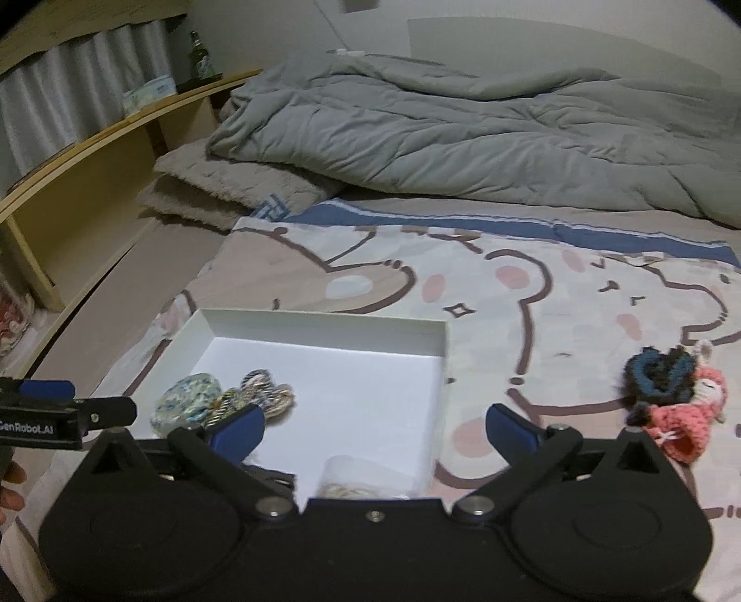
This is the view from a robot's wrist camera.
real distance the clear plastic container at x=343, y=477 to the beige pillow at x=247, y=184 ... 0.598 meters
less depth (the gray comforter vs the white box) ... The white box
